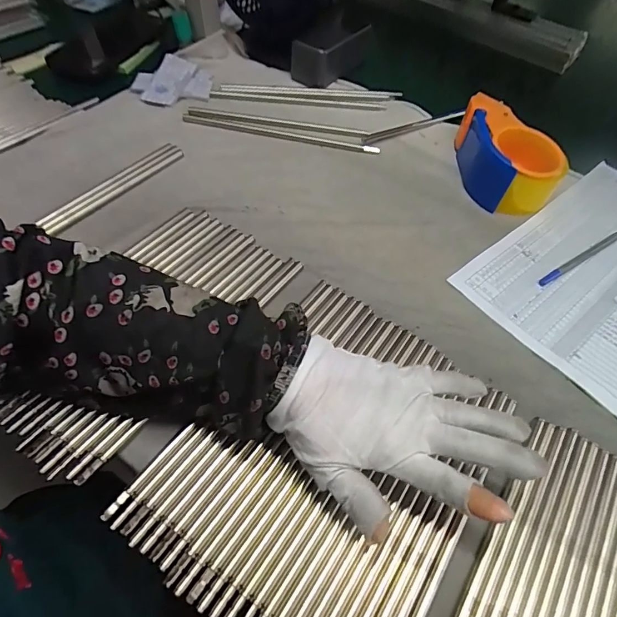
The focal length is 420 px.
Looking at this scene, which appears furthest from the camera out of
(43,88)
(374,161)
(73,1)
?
(73,1)

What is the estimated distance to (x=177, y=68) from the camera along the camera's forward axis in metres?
0.601

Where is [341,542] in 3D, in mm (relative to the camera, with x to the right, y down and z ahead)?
(21, 146, 254)

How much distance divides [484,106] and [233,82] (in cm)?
34.0

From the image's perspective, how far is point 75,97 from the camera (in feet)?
1.837

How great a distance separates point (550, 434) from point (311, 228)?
0.280 metres

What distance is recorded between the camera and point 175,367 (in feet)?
0.828

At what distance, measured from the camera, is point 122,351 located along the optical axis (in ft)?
0.808

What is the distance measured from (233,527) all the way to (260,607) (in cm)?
4.6

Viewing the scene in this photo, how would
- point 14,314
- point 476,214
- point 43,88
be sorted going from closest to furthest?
point 14,314, point 476,214, point 43,88

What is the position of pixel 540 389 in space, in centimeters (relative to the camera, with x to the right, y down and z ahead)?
(18.9, 6.6, 32.6)

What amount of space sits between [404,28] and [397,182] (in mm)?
412

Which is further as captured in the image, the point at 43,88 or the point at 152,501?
the point at 43,88

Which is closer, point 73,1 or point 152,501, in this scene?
point 152,501

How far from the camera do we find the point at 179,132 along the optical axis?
1.741 feet

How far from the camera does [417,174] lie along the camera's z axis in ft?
1.613

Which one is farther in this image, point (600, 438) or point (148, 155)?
point (148, 155)

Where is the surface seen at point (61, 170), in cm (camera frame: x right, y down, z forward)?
(-27.1, -15.2, 48.2)

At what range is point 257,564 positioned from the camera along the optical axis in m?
0.247

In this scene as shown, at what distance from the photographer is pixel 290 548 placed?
0.253 meters

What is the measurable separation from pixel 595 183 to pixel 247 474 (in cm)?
52.3

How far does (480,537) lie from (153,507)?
0.686 feet

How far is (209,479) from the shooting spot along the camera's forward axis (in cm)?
27.5
